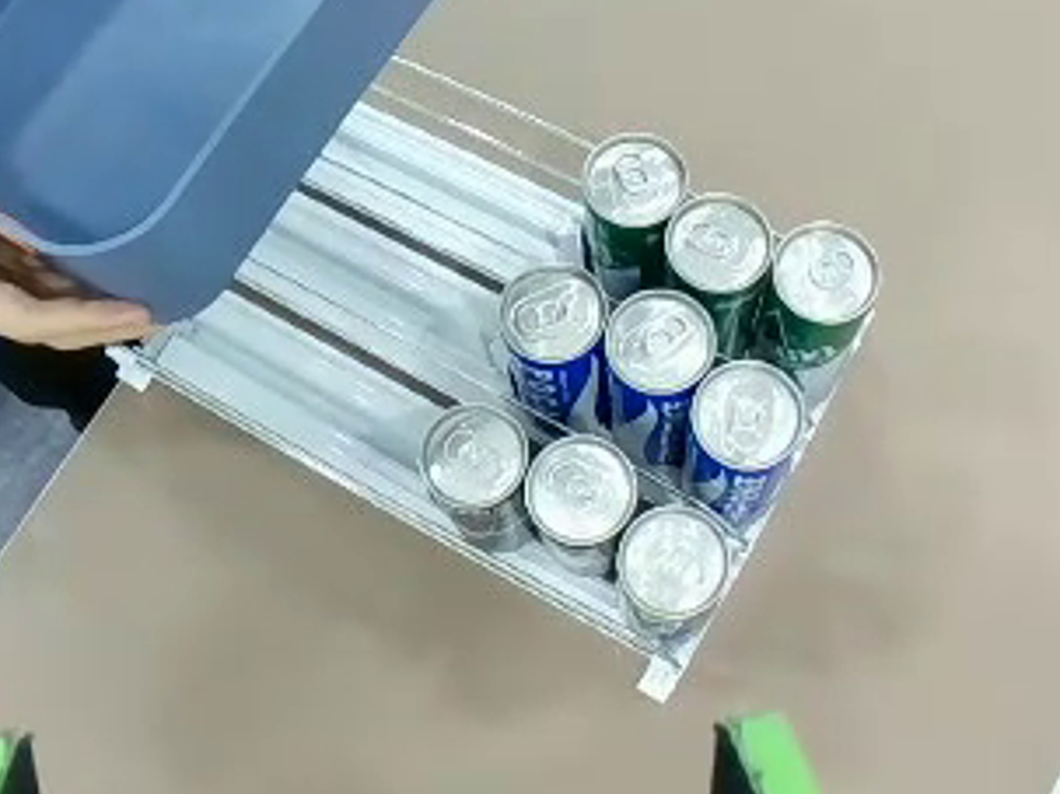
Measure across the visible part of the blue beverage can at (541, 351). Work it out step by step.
Real size ≈ 4.1 cm
Opposite edges: (509, 351), (596, 351)
Size in pixels = 596 - 509 = 87 px
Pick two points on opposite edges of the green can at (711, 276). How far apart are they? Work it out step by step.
Real size ≈ 4.7 cm
Opposite edges: (669, 276), (767, 276)
Size in pixels = 767 - 669 = 98 px
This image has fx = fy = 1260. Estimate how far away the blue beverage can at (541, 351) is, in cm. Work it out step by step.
Depth = focal length × real size / size in pixels = 1260 × 4.1 / 87 = 59.4 cm
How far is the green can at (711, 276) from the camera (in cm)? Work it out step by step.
Depth = focal length × real size / size in pixels = 1260 × 4.7 / 98 = 60.4 cm
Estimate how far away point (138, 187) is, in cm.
54.0
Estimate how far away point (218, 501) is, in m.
0.736
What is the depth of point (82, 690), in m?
0.711
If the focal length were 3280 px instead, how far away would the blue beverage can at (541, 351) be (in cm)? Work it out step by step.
Depth = focal length × real size / size in pixels = 3280 × 4.1 / 87 = 154.6 cm
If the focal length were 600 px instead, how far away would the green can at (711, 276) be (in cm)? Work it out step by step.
Depth = focal length × real size / size in pixels = 600 × 4.7 / 98 = 28.8 cm
